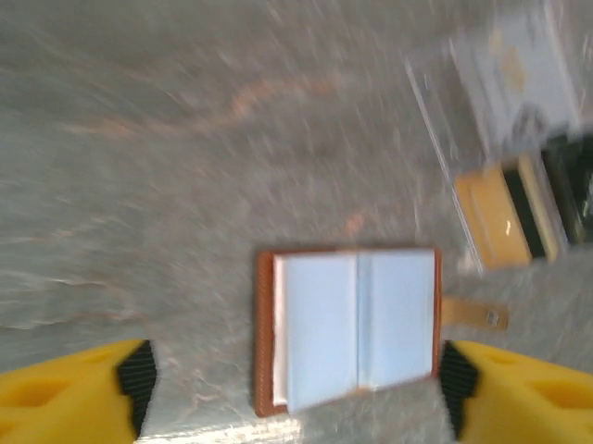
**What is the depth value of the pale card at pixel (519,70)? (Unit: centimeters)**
around 25.6 cm

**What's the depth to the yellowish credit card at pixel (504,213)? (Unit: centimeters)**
around 28.4 cm

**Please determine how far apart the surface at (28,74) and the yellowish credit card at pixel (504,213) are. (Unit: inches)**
around 12.7 in

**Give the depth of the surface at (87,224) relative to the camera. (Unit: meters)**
around 0.191 m

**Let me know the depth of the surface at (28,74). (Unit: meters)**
around 0.180 m

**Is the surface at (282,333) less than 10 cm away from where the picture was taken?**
nope

